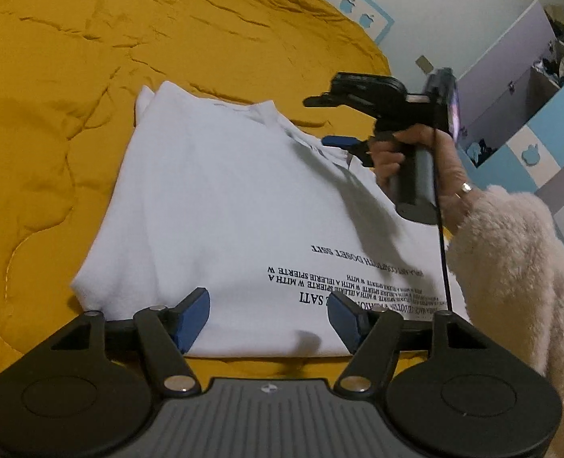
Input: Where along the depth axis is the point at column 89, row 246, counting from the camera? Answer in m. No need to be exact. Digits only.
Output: 0.15
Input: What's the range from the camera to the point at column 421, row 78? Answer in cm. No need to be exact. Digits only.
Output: 200
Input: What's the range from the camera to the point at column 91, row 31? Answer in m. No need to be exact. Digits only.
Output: 0.27
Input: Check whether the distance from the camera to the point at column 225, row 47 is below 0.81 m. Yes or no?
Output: Yes.
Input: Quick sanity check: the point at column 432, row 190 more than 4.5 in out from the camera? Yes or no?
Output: Yes.
